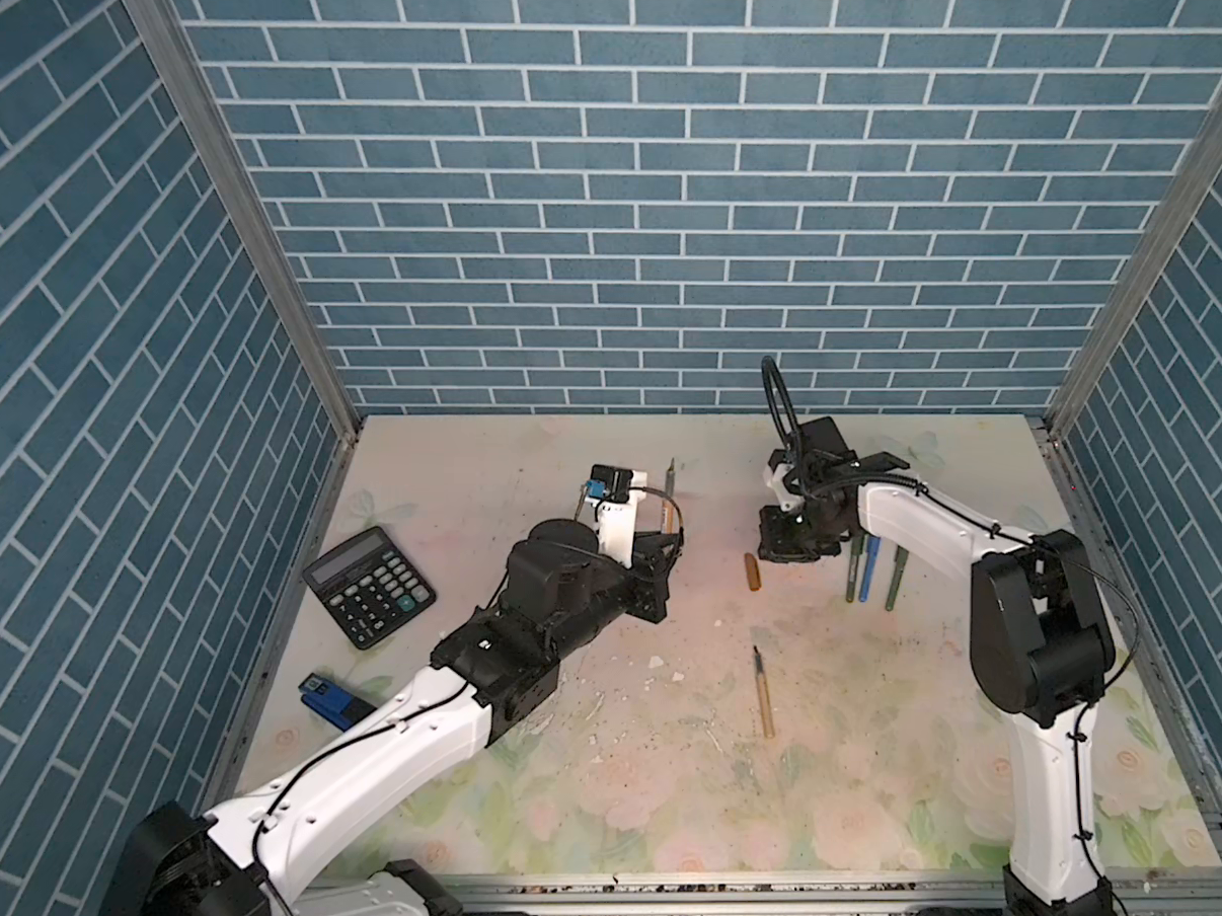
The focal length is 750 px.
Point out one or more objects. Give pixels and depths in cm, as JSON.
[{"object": "tan pen", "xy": [760, 673], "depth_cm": 94.9}, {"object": "black desk calculator", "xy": [366, 584], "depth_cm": 100.7}, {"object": "blue stapler", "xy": [319, 694], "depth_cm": 89.2}]
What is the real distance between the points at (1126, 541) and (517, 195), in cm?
99.7
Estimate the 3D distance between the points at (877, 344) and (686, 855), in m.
0.77
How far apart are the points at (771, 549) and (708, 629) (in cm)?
16.5
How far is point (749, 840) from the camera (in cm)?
82.4
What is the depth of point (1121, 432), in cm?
111.9
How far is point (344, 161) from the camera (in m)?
0.93
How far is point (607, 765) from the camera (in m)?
0.88
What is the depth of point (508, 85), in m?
0.86
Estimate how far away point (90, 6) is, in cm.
73.1
